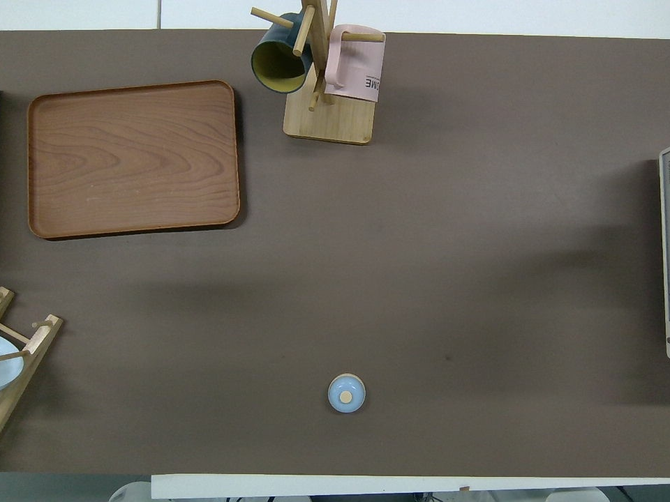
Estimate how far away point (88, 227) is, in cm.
84.8
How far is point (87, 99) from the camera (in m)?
0.87
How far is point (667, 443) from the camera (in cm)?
82.7
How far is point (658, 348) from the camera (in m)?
0.84
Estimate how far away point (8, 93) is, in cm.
88.0
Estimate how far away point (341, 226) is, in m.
0.86
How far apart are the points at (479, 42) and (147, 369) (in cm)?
83.9
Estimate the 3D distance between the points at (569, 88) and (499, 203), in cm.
25.5
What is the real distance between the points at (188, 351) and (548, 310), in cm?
64.1
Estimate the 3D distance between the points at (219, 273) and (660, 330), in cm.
78.7
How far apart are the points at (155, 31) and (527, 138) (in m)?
0.72
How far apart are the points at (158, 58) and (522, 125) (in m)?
0.69
